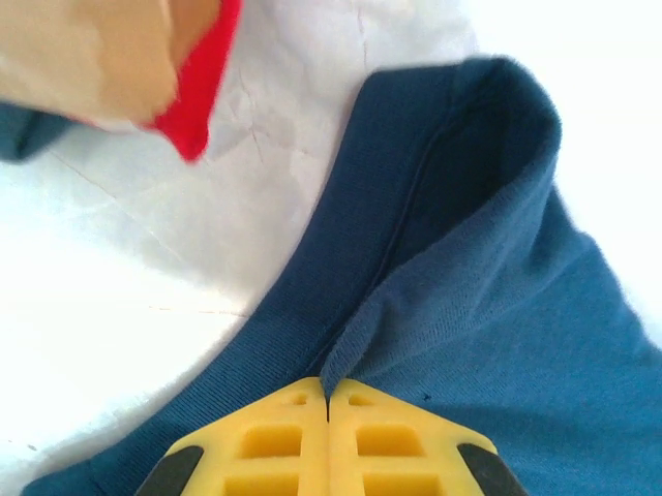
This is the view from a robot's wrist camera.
Please report the distance between the lens and the spot at column 612, row 464. Answer in cm. 14.6
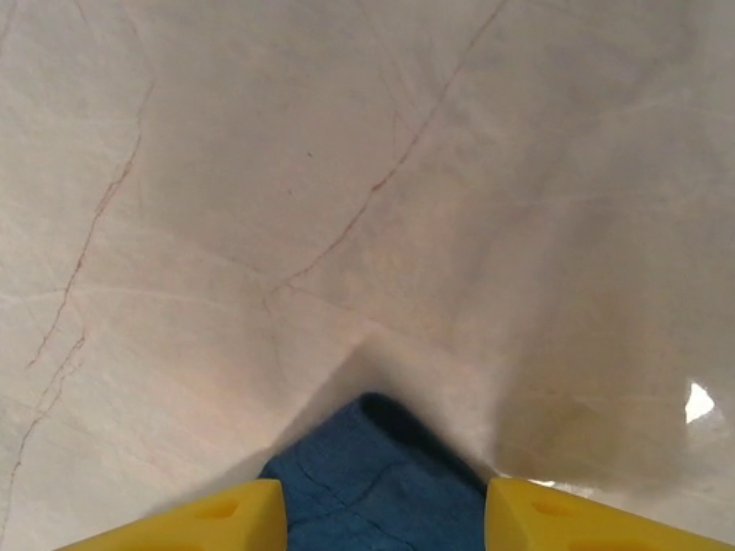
Please report the distance between the lens and the spot at column 232, row 177. Answer in cm. 9.0
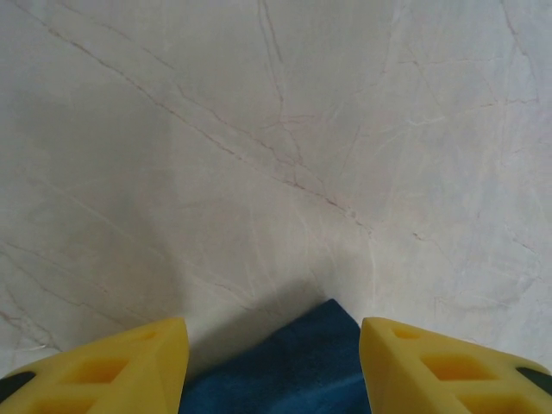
Please report the distance between the lens and the spot at column 321, row 92. Answer in cm. 10.4
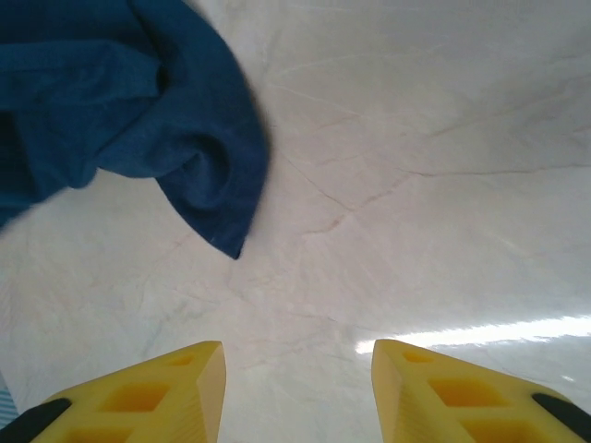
Please report the distance between the lens and the spot at column 236, row 356. Answer in cm. 25.6
